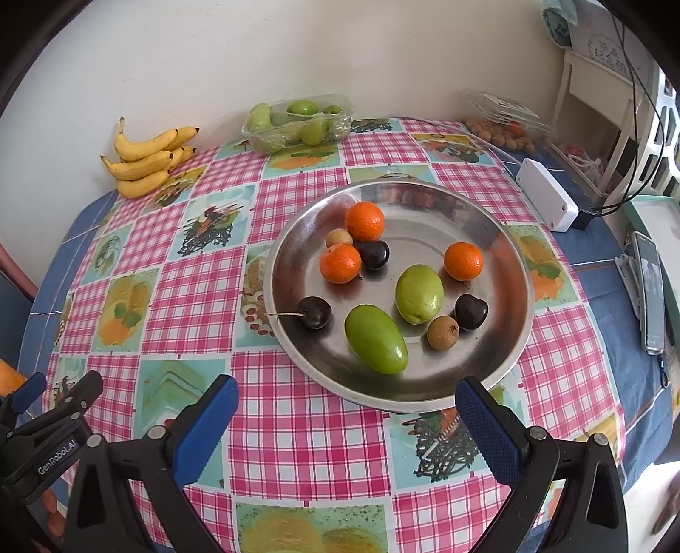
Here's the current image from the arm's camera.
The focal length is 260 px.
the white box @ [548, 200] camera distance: 0.251 m
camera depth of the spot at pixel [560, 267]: 0.229 m
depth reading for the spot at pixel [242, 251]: 0.270 m
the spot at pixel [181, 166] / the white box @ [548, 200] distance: 0.661 m
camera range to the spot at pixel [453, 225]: 0.256 m
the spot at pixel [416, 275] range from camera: 0.198 m
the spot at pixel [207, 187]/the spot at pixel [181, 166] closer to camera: the spot at pixel [207, 187]
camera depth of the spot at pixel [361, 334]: 0.182 m
